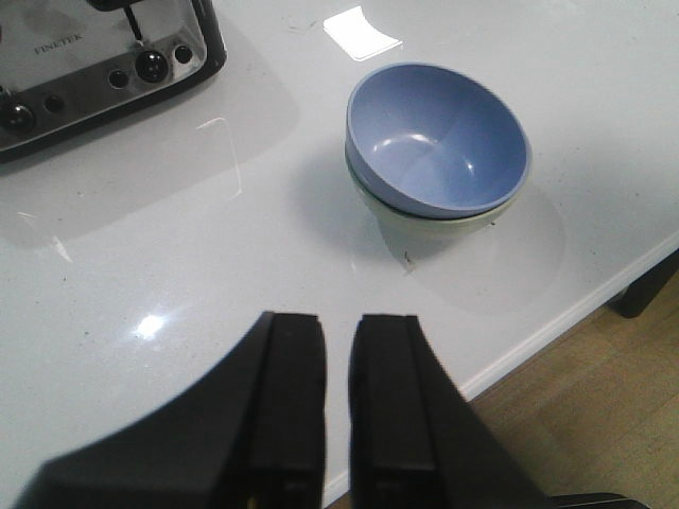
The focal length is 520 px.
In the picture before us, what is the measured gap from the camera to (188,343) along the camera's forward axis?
0.361 m

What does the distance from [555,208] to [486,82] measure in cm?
15.5

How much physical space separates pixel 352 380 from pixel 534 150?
39.8 cm

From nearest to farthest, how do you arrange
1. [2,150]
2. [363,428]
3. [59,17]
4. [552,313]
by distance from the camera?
[363,428]
[552,313]
[59,17]
[2,150]

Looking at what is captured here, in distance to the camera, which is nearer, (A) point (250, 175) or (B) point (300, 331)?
(B) point (300, 331)

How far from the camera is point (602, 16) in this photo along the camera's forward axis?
550 mm

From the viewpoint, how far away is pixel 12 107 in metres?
0.419

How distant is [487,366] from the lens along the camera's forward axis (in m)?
0.344

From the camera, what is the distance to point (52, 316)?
376 mm

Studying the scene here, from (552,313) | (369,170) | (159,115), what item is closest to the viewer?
(369,170)

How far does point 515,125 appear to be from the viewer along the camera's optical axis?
1.261 feet

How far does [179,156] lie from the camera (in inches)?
18.16

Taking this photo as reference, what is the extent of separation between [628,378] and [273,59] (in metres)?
1.005

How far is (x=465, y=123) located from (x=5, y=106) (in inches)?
14.39

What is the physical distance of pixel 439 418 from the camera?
0.080 meters

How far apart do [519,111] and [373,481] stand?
1.504 ft

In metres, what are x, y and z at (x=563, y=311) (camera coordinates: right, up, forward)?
(0.155, -0.056, 0.364)

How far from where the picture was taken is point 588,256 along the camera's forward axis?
0.388 meters

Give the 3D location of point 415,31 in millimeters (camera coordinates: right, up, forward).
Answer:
(79, 210, 551)

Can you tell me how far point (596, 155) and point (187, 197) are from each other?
347 mm

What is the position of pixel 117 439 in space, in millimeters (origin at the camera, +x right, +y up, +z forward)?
(-29, -27, 69)

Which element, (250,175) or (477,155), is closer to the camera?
(477,155)

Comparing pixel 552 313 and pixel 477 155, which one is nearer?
pixel 552 313
